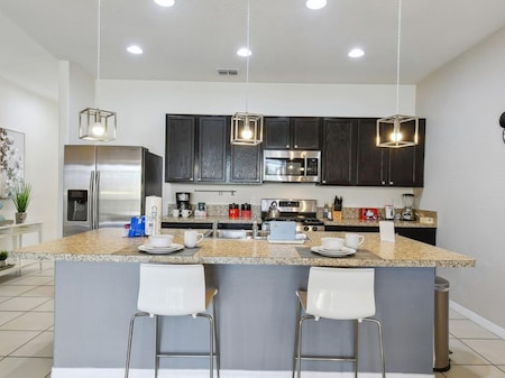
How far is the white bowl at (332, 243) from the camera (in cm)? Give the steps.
Edges: (321, 243), (344, 243)
Physical span ~ 15.0 cm
Span in pixels = 344 - 321 = 23 px
Focal length ~ 330 px
Depth = focal length * physical span / span in pixels = 330 * 15.0 / 23 = 215.2 cm
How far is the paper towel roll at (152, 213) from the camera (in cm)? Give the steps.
Edges: (153, 195), (152, 235)
Physical span ~ 30.9 cm
Span in pixels = sqrt((153 - 152)**2 + (235 - 195)**2) = 40 px
Depth = focal length * physical span / span in pixels = 330 * 30.9 / 40 = 254.9 cm
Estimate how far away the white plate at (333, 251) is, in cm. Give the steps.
Edges: (310, 251), (356, 252)
Physical span ~ 28.7 cm
Span in pixels = sqrt((356 - 310)**2 + (252 - 251)**2) = 46 px
Depth = focal length * physical span / span in pixels = 330 * 28.7 / 46 = 205.9 cm
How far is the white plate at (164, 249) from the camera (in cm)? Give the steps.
Edges: (138, 249), (184, 248)
Physical span ~ 28.9 cm
Span in pixels = sqrt((184 - 138)**2 + (249 - 248)**2) = 46 px
Depth = focal length * physical span / span in pixels = 330 * 28.9 / 46 = 207.3 cm
